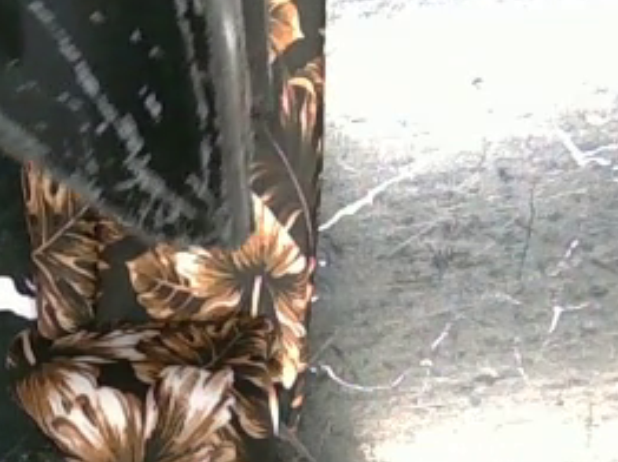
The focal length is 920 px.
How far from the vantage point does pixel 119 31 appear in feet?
0.30

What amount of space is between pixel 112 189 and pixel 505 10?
74mm

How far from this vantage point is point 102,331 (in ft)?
0.40

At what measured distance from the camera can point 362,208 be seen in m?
0.15

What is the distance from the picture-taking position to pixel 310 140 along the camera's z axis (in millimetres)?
140

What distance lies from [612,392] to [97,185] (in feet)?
0.31

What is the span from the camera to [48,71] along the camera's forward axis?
9.5 cm

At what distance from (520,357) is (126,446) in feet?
0.24

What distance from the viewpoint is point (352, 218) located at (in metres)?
0.15

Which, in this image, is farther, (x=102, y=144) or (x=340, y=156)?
(x=340, y=156)

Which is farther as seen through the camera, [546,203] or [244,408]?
[546,203]

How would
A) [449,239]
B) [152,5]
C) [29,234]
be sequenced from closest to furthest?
[152,5] < [29,234] < [449,239]

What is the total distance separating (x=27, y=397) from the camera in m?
0.12

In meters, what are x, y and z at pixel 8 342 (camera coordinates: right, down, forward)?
(-0.050, 0.018, 0.147)

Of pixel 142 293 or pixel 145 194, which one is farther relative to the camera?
pixel 142 293

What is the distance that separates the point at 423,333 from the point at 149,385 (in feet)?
0.18

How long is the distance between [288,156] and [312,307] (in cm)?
2.7

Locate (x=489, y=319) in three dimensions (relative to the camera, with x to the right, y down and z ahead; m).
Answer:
(0.029, 0.015, 0.154)

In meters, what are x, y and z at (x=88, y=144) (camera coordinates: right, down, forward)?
(-0.025, -0.010, 0.101)

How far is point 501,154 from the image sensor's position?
0.498ft

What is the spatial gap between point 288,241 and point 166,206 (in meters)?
0.04

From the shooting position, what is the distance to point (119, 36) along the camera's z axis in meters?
0.09

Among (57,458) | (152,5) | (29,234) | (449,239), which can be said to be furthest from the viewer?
(449,239)
